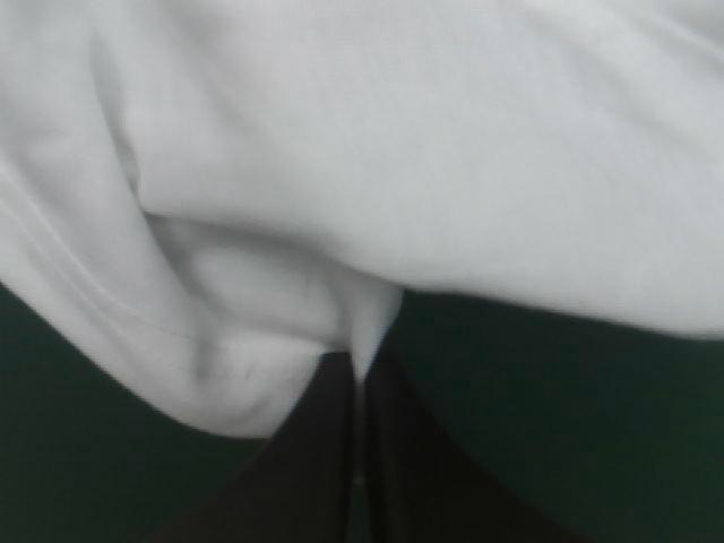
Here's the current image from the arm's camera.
[request] Is the point at 285,465 more remote from the camera than the point at 539,413? Return a boolean.
[reply] false
[request] What depth does the camera see the point at 339,339 at? No need to be exact.
[reply] approximately 116 mm
[request] What's the camera depth reading for the point at 198,348? No need to be exact.
[reply] approximately 115 mm
[request] Quick one: depth of the point at 304,492? No need to be exact.
[reply] approximately 68 mm
[request] I want to know how far the point at 40,201 is from the camera. No need to be exact.
[reply] approximately 112 mm
